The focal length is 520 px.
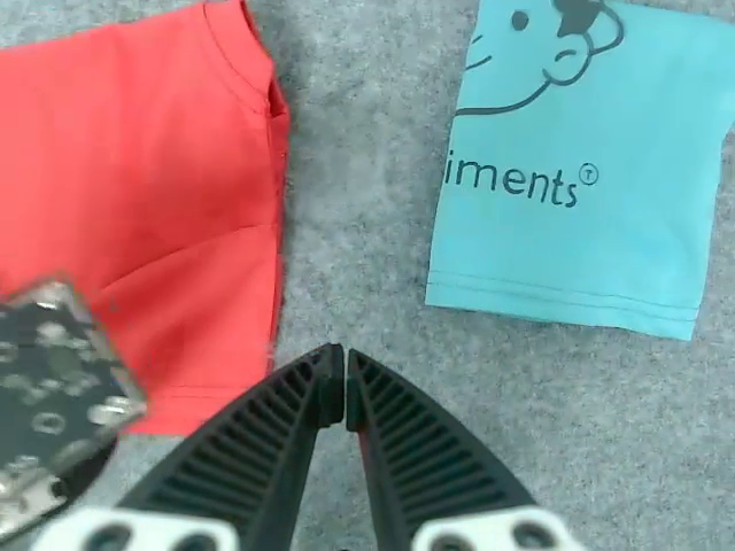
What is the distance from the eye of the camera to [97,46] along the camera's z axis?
261mm

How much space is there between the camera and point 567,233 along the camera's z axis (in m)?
0.263

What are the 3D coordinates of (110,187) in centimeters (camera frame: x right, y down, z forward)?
(-13.3, -4.4, 25.8)

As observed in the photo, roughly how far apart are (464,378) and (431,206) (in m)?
0.097

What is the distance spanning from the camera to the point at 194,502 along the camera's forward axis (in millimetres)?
80

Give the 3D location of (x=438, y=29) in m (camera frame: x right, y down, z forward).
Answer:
(0.032, -0.133, 0.279)

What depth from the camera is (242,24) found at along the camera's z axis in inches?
9.80

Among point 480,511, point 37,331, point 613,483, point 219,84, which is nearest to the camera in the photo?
point 480,511

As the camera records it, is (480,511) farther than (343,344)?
No

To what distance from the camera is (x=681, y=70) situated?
0.857ft

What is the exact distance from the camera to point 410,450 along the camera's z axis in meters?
0.096

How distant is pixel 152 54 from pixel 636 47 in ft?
0.791

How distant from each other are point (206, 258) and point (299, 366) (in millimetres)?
162

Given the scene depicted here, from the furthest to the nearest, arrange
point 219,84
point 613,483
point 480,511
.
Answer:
point 613,483
point 219,84
point 480,511

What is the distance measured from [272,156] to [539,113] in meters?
0.135

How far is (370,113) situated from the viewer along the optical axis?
279 millimetres

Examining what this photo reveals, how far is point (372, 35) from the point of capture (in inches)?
10.93

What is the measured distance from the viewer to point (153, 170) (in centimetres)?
25.5

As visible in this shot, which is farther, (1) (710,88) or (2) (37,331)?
(1) (710,88)

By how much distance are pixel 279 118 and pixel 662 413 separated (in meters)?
0.262

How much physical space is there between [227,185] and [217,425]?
18.1 cm

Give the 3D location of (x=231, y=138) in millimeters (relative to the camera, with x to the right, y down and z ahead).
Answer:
(-72, -68, 255)

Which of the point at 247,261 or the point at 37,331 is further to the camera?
the point at 247,261
